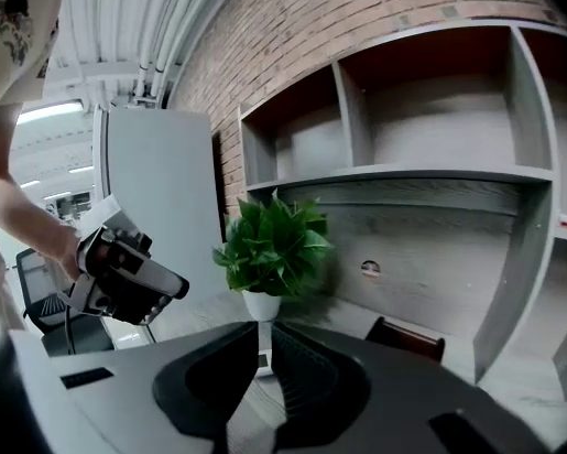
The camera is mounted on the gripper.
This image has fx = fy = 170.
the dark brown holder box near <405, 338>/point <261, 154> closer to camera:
The dark brown holder box near <405, 338>.
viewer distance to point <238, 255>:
35.4 centimetres.
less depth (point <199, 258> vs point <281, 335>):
Point <281, 335>.
